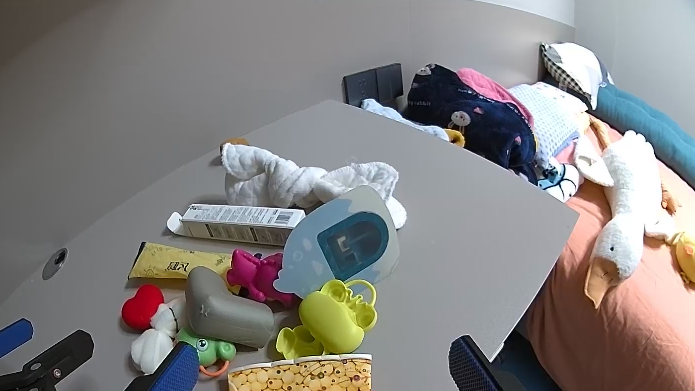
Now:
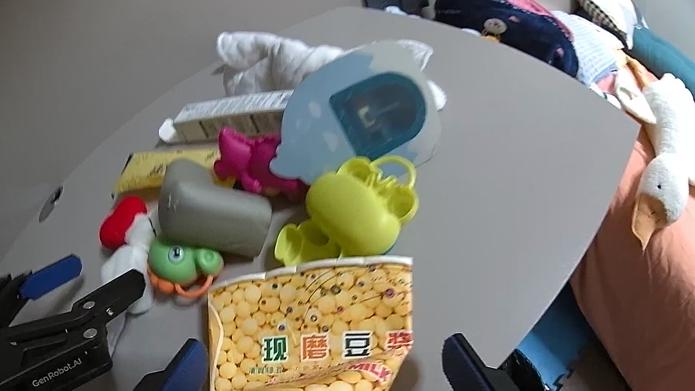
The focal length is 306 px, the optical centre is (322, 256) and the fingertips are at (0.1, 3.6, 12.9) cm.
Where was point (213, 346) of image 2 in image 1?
out of view
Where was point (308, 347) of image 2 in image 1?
out of view
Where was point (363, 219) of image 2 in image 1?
[338, 329]
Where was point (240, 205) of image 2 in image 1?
[253, 314]
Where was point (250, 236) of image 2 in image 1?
[258, 335]
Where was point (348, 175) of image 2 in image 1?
[328, 294]
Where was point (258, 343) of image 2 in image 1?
out of view
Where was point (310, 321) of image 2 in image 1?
out of view
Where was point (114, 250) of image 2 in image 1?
[140, 331]
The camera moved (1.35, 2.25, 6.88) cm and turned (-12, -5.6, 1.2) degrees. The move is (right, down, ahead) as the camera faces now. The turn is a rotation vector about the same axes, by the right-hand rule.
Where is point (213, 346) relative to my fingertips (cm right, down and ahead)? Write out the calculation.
Same point in image 1: out of view, so can't triangulate
Depth ~ 13.3 cm
Right of the camera ~ -5.1 cm
Down from the camera ~ 4.2 cm
From the fingertips = (right, down, depth) - fingertips = (-5.1, 4.2, 13.3) - (0.1, 3.6, 12.9) = (-5.2, 0.6, 0.4) cm
Would closing now pinch that exact spot? no
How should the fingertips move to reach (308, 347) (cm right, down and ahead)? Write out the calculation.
Same point in image 1: out of view, so can't triangulate
Depth ~ 12.7 cm
Right of the camera = (x - centre x) * depth / focal length = (308 - 322) * 12.7 / 306 = -0.6 cm
Down from the camera = (y - centre y) * depth / focal length = (347 - 256) * 12.7 / 306 = 3.8 cm
From the fingertips = (right, down, depth) - fingertips = (-0.6, 3.8, 12.7) - (0.1, 3.6, 12.9) = (-0.7, 0.2, -0.2) cm
Would closing now pinch that exact spot? yes
